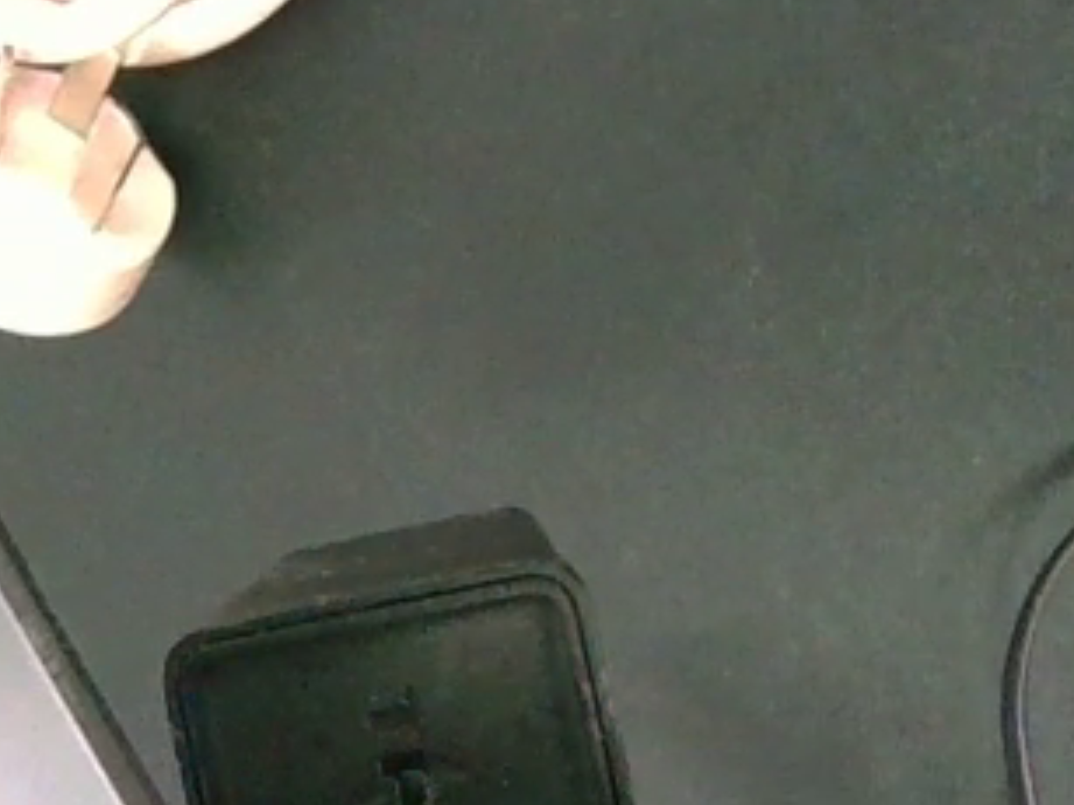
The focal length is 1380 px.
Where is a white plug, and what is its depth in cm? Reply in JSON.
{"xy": [40, 201], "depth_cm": 19.3}
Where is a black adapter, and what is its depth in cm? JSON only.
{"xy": [404, 778], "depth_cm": 8.2}
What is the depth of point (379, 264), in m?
0.20
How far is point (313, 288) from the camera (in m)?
0.21
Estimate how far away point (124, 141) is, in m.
0.20
